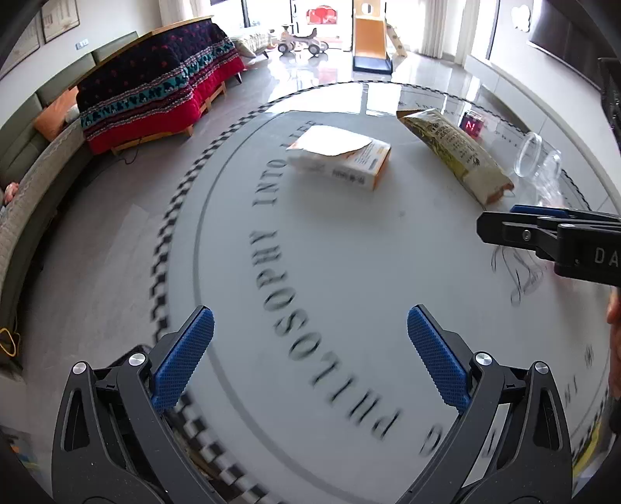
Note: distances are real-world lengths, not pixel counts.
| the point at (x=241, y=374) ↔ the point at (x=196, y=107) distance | 130.1 centimetres |
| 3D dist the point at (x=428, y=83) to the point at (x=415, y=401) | 227.7 centimetres |
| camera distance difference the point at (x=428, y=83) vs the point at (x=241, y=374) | 138.0 centimetres |
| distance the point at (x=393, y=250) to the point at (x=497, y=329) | 12.8 centimetres |
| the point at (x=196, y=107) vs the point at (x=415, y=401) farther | the point at (x=196, y=107) |
